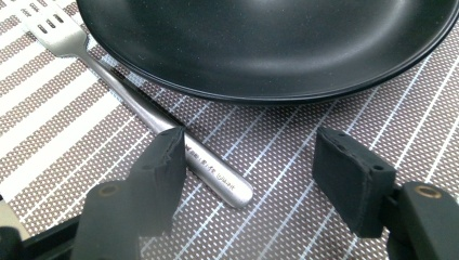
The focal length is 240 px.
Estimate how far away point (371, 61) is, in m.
0.106
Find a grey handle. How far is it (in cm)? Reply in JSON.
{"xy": [212, 170], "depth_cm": 10.5}
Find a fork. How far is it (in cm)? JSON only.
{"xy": [61, 35], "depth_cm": 14.8}
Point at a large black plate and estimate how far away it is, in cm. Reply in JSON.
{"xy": [253, 51], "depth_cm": 12.4}
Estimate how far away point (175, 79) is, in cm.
10.1
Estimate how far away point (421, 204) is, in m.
0.054
